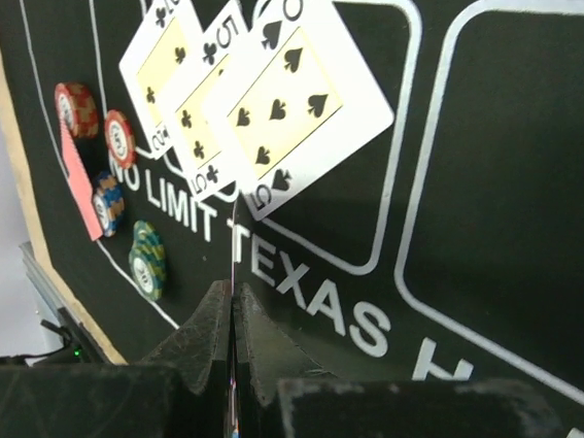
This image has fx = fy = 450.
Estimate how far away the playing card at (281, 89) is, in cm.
17.9
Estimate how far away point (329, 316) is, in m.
0.19
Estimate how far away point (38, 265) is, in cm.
71.0
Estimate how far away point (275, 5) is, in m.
0.16
